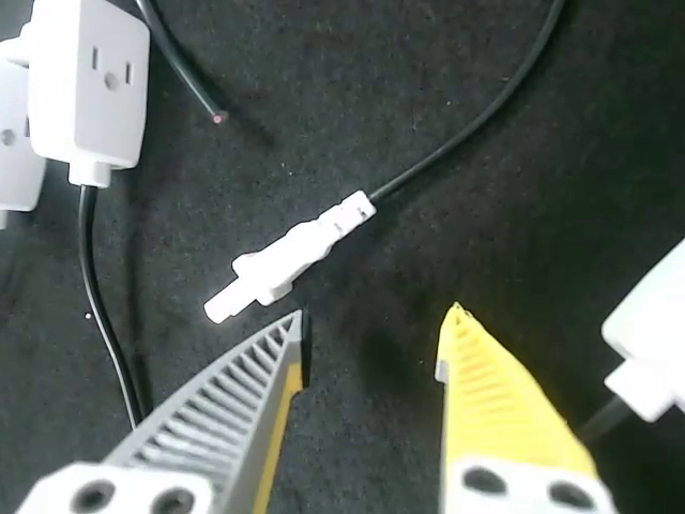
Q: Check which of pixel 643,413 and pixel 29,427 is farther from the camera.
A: pixel 29,427
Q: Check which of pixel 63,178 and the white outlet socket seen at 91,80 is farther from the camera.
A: pixel 63,178
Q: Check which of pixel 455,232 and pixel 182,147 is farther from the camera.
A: pixel 182,147
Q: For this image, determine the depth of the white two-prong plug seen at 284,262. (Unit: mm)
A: 129 mm
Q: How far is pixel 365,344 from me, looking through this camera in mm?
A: 139 mm
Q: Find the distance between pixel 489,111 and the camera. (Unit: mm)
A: 131 mm
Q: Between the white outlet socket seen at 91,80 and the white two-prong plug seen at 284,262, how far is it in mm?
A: 82 mm
